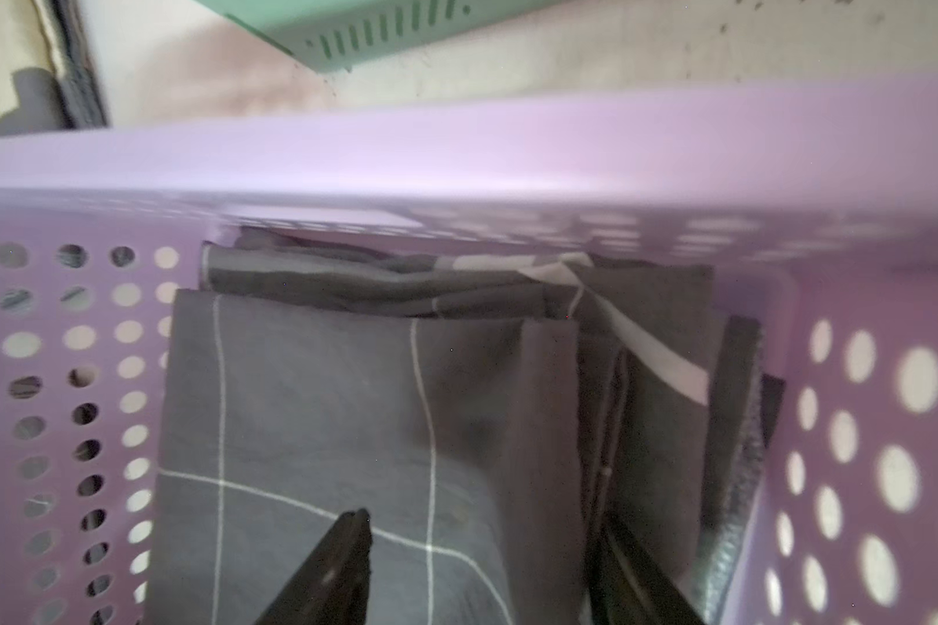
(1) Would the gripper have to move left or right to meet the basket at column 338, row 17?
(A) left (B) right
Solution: (A)
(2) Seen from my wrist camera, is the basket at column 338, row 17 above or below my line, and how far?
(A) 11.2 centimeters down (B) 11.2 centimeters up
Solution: (B)
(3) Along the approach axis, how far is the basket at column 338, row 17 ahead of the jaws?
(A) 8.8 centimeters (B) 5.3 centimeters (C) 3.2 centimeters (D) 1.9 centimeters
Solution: (A)
